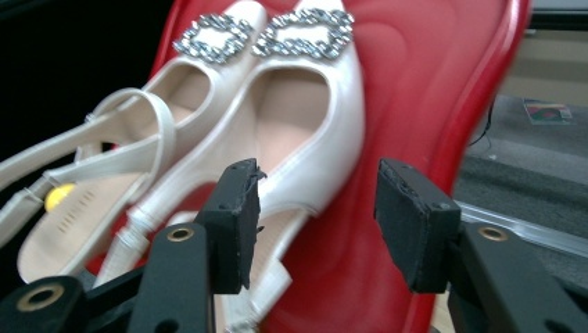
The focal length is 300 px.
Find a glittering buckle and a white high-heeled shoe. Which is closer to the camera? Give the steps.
Glittering buckle: at (336, 18), depth ≈ 17.6 cm
White high-heeled shoe: at (197, 82), depth ≈ 23.2 cm
Depths: 17.6 < 23.2
Closer to the camera: glittering buckle
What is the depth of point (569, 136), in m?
1.446
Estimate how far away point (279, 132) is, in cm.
20.0
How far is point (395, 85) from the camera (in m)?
0.187
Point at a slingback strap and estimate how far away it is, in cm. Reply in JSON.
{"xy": [135, 157], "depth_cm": 17.2}
